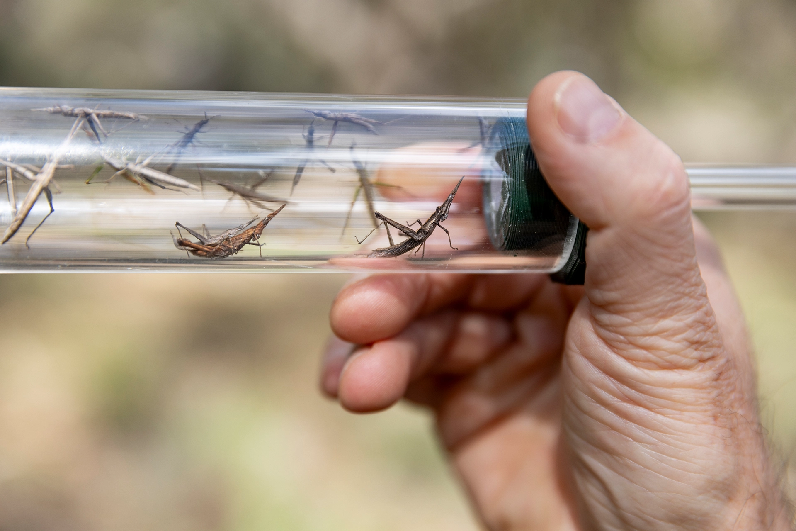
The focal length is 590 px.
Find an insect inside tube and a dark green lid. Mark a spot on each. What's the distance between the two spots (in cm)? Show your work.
Insect inside tube: pixel (224, 239), depth ≈ 13.6 cm
Dark green lid: pixel (527, 204), depth ≈ 12.7 cm
Offset across the image ≈ 6.8 cm
Depth offset = 13.6 − 12.7 = 0.9 cm
Straight-line distance = √(offset across the image² + depth offset²) = √(6.8² + 0.9²) = 6.9 cm
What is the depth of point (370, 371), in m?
0.164
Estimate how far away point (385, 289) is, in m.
0.160
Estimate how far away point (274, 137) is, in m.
0.141
